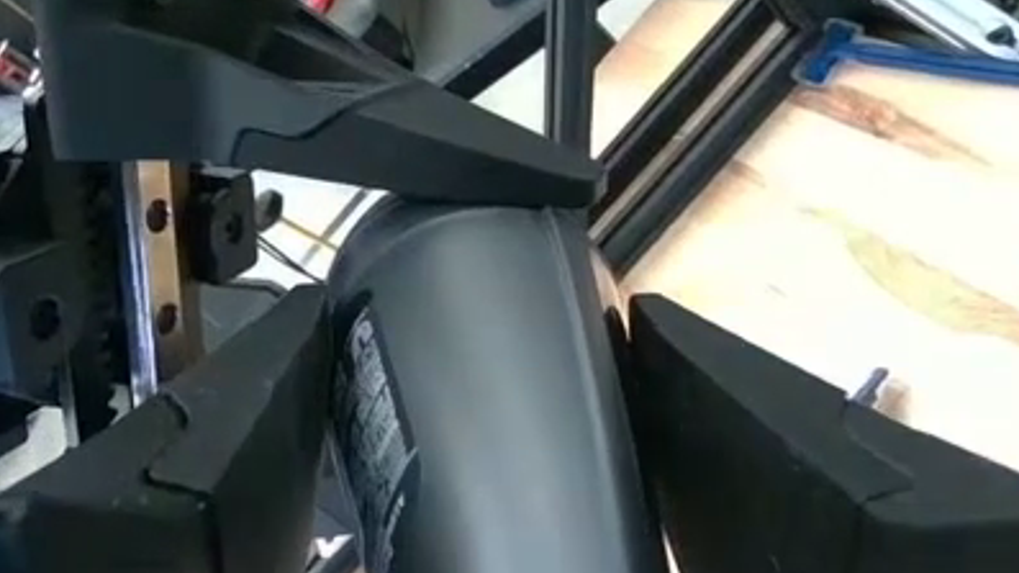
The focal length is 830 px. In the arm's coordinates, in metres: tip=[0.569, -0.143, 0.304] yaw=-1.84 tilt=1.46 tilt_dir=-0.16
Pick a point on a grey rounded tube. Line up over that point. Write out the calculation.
Grey rounded tube: pixel (483, 445)
Where the gripper would land: (479, 325)
Offset right in the picture: about 0.005 m
Offset up in the picture: about -0.029 m
Picture right, in the arm's axes = (cos(yaw), sin(yaw)) = (cos(-1.84), sin(-1.84)) = (-0.266, -0.964)
Picture up, in the arm's axes = (-sin(yaw), cos(yaw)) = (0.964, -0.266)
Move = offset right * picture right + offset up * picture up = 0.005 * (-0.266, -0.964) + (-0.029) * (0.964, -0.266) = (-0.029, 0.003) m
New position = tip + move = (0.569, -0.143) + (-0.029, 0.003) = (0.540, -0.140) m
Distance to move = sqrt((-0.029)^2 + 0.003^2) = 0.029 m
Lined up already (within 0.02 m)? 0.029 >= 0.02, so no
